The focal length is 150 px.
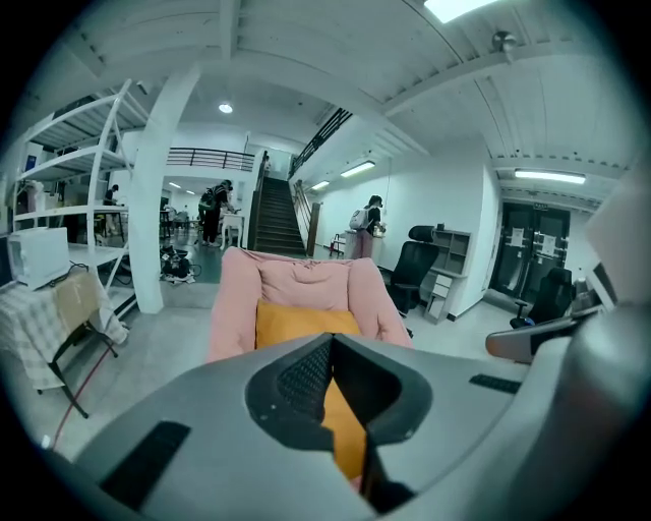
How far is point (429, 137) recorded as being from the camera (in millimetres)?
1868

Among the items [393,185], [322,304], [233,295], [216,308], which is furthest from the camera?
[393,185]

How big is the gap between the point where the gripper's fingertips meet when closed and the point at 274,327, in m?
0.337

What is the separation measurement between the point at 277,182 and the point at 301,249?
380.4 centimetres

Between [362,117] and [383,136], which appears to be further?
[383,136]

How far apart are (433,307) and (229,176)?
23.869 feet

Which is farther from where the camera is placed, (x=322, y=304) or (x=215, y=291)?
(x=215, y=291)

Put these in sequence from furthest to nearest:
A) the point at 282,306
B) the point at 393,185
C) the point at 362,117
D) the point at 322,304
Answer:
the point at 393,185
the point at 362,117
the point at 322,304
the point at 282,306

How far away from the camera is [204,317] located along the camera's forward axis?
48.05 inches

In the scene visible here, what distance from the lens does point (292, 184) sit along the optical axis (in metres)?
5.619

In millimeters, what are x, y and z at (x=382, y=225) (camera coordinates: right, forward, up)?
(1188, 3118, 726)

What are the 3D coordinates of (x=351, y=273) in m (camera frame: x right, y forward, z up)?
(0.108, 0.673, -0.061)

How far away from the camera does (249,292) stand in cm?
44.0

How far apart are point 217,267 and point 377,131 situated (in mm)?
3169

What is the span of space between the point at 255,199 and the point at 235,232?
102.6cm

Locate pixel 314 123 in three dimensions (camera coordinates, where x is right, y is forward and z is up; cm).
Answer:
(-49.3, 507.0, 555.5)

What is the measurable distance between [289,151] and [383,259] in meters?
6.843

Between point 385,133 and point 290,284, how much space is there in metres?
3.052

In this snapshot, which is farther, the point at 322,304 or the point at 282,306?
the point at 322,304

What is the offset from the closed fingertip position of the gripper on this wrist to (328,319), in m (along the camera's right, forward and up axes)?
(-0.004, 0.366, -0.138)

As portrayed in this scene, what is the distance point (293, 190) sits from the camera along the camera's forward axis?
5565 mm

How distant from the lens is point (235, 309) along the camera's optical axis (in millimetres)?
374

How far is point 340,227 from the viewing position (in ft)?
15.323

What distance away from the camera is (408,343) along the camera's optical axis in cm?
47.0

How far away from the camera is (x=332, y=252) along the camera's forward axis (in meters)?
4.390

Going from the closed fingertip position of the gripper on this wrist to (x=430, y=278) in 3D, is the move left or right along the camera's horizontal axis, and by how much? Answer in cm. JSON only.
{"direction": "right", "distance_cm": 156.7}

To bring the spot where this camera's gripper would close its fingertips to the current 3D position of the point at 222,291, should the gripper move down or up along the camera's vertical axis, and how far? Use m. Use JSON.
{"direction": "down", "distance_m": 0.037}
